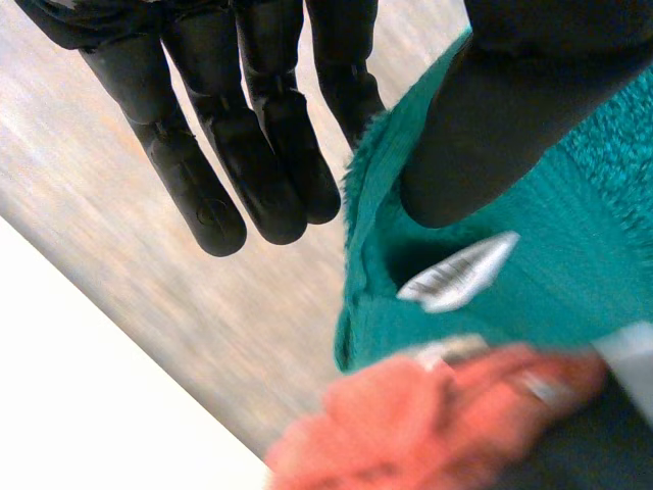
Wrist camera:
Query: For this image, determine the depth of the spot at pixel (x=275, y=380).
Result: 0.66 metres
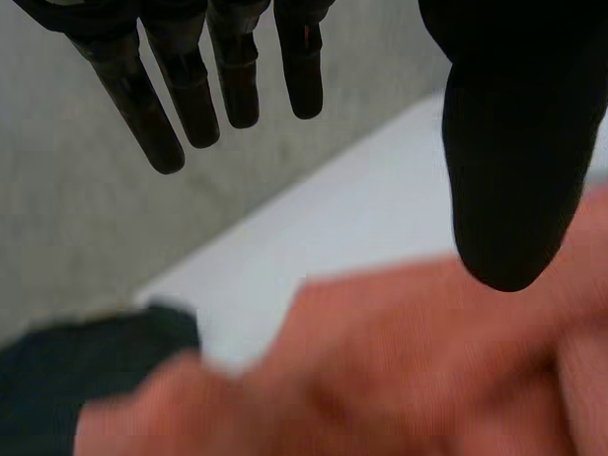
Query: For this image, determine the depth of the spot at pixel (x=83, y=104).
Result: 0.60 metres
